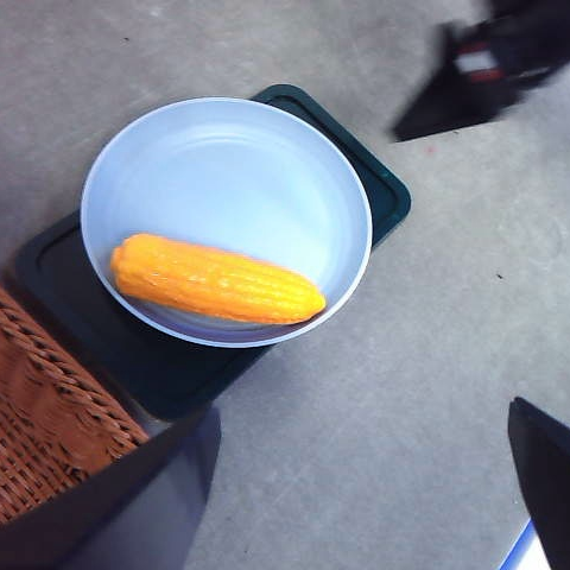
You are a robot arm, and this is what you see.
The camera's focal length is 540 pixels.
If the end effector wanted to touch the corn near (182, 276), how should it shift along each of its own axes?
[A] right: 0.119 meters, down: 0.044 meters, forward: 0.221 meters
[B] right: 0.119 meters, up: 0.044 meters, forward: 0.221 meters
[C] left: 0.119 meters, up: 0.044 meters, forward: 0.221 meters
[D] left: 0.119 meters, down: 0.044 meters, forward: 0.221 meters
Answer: D
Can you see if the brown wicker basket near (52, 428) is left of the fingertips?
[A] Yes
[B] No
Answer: A
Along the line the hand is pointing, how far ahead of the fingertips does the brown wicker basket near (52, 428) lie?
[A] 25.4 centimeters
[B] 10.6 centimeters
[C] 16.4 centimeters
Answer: C
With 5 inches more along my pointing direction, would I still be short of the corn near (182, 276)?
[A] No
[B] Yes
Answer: B
